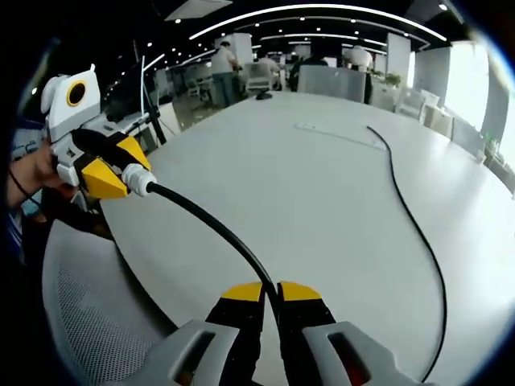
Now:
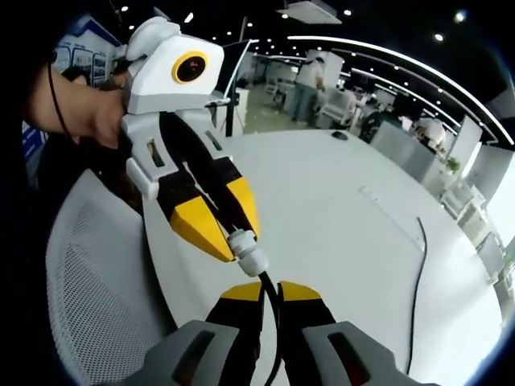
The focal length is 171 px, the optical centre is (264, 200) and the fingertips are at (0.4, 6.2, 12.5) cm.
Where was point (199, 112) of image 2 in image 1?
[96, 119]
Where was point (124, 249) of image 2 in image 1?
[105, 271]
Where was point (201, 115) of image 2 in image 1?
[98, 119]
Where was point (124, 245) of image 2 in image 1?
[104, 268]
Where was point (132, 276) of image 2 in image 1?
[119, 291]
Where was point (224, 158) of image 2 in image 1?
[116, 133]
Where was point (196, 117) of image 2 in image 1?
[95, 122]
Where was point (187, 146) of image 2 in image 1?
[89, 139]
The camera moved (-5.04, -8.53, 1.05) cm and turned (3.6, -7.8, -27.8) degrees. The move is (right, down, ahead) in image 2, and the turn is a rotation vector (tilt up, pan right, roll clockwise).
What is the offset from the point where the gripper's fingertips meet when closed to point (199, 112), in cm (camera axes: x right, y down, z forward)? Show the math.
Match in image 1: (96, 119)
Lens distortion: too large to triangulate
Estimated depth: about 13.9 cm
Right of the camera: about -6.3 cm
Down from the camera: about -8.3 cm
Offset = (right, down, depth) - fingertips = (-6.3, -8.3, 13.9) - (0.4, 6.2, 12.5) = (-6.7, -14.5, 1.4) cm
Between the fingers? no
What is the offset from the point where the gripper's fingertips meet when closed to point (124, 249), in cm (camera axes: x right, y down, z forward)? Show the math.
Match in image 1: (105, 271)
Lens distortion: too large to triangulate
Estimated depth: about 20.7 cm
Right of the camera: about -23.9 cm
Down from the camera: about 8.4 cm
Offset = (right, down, depth) - fingertips = (-23.9, 8.4, 20.7) - (0.4, 6.2, 12.5) = (-24.3, 2.2, 8.2) cm
Between the fingers? no
